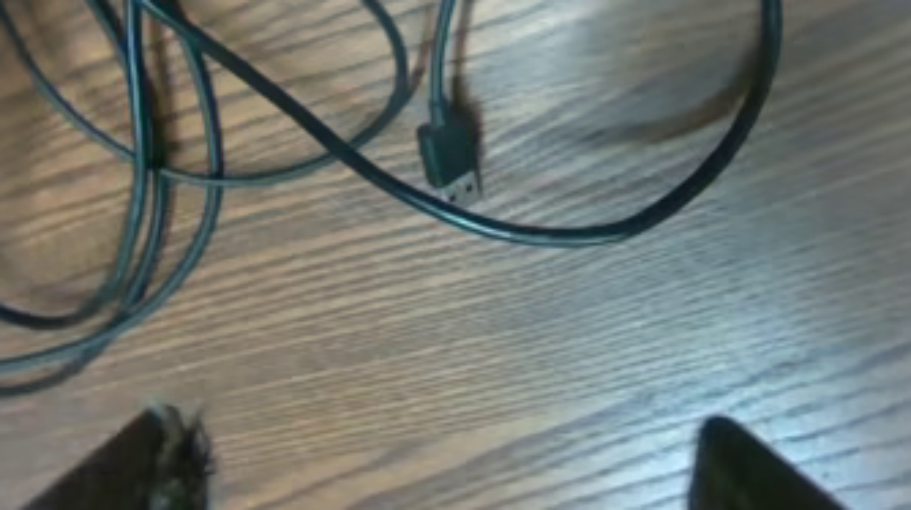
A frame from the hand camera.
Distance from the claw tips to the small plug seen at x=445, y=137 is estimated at six inches.
